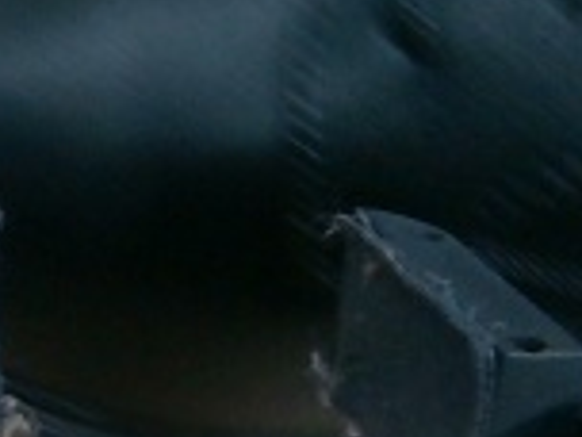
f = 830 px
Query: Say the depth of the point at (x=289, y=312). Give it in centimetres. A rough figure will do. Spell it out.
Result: Fourteen centimetres.
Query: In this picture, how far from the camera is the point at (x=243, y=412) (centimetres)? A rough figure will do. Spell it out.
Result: Fifteen centimetres.
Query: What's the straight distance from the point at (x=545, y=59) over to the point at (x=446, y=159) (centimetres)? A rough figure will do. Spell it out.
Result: Three centimetres.
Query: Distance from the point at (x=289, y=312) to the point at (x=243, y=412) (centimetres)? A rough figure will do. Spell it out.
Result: Two centimetres.
